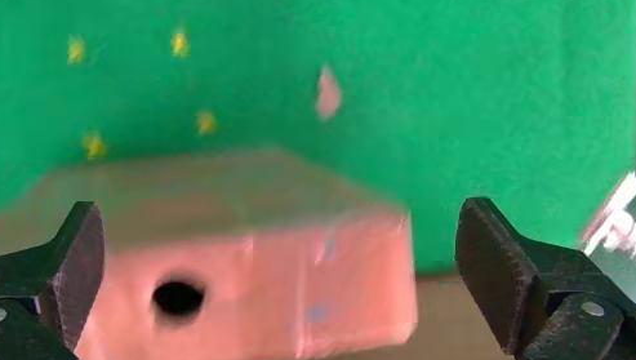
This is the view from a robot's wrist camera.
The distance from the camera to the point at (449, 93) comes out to 46 cm.
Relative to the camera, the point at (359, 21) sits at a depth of 43 cm.
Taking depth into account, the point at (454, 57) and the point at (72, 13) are 29 cm apart.
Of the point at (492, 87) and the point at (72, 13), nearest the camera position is the point at (72, 13).
